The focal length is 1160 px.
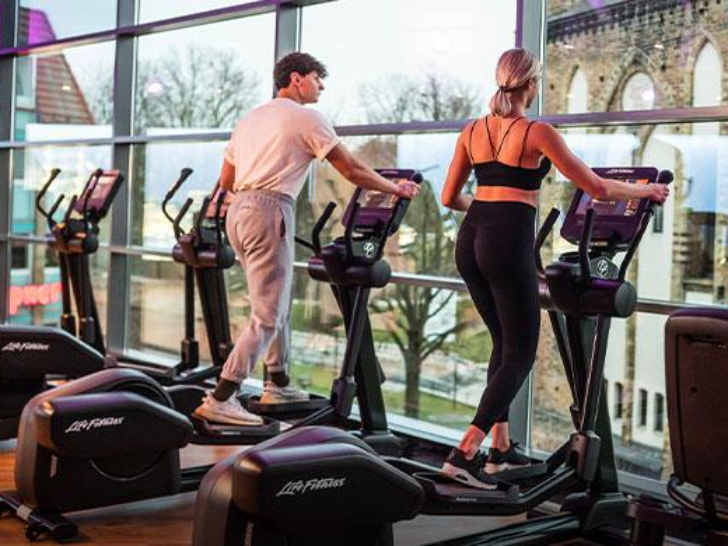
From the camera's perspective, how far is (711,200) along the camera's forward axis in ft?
17.4

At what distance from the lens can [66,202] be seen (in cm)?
976

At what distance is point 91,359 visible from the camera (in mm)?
5533

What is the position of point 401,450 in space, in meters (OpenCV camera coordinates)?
(0.17, 0.82, 5.38)

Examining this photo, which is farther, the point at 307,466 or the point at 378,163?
the point at 378,163

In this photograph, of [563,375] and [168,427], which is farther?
[563,375]

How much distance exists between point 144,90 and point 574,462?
5.61 metres

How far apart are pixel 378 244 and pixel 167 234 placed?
12.7ft

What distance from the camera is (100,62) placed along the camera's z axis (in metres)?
9.61

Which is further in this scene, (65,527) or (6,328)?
(6,328)

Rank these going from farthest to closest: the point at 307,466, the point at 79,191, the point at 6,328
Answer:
the point at 79,191, the point at 6,328, the point at 307,466

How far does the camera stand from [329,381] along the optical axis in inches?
320

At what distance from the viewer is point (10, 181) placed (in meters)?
10.2

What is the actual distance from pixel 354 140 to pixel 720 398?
453cm

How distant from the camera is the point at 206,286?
656 centimetres

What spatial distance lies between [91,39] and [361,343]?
476 cm

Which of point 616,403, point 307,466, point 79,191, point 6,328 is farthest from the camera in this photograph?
point 79,191

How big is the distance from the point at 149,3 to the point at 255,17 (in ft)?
3.88

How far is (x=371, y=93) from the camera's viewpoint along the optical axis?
24.9 ft

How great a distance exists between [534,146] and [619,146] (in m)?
1.91

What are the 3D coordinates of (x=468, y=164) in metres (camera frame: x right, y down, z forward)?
(0.37, -0.39, 4.17)

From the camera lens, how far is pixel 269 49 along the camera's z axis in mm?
7881

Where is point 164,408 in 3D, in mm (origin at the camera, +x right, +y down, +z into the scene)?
(-750, 509, 4422)
